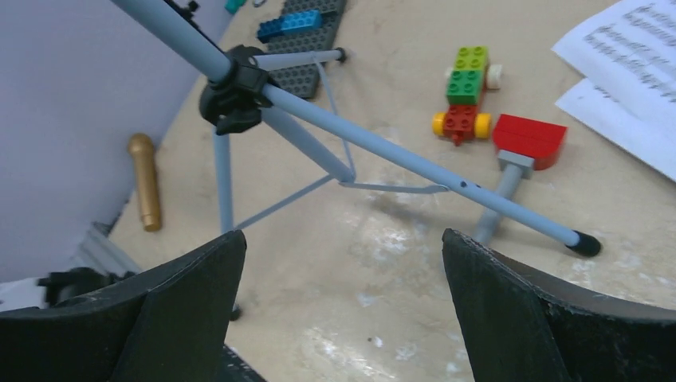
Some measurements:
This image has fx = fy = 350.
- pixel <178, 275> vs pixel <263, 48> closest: pixel <178, 275>
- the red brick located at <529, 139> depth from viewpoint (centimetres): 33.3
